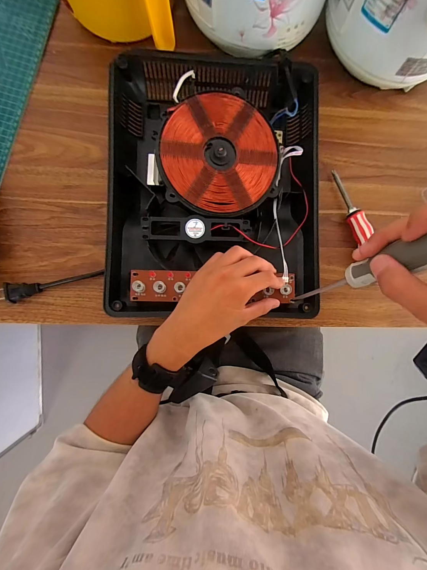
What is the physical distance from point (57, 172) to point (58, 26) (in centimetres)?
21.6

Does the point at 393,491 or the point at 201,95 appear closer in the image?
the point at 393,491

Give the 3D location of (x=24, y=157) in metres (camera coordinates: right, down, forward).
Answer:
(-0.266, -0.175, 0.394)

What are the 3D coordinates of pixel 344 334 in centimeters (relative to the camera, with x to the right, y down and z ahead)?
(32.3, 12.6, 60.0)

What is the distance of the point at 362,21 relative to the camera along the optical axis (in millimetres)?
352

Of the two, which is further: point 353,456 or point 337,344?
point 337,344

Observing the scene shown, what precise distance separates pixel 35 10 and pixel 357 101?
1.622 ft

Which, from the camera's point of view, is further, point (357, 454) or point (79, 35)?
point (79, 35)

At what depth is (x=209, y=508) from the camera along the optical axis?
183 mm

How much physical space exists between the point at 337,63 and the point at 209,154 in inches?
10.79

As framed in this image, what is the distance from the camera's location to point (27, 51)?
16.21 inches

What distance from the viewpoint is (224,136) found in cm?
35.2

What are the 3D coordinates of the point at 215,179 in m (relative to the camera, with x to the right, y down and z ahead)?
(0.004, -0.133, 0.346)

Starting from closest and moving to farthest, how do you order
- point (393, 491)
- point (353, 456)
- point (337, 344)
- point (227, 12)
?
point (393, 491) → point (353, 456) → point (227, 12) → point (337, 344)

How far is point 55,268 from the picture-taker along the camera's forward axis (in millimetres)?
372

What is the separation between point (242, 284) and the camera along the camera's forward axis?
270mm

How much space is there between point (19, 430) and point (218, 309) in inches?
44.46

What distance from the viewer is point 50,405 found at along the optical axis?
3.543ft

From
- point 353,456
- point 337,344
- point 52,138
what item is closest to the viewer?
point 353,456

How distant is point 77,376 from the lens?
3.968ft

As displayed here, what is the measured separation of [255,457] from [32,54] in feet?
2.02

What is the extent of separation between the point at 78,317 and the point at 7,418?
0.91 meters

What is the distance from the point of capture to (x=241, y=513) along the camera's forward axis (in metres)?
0.19
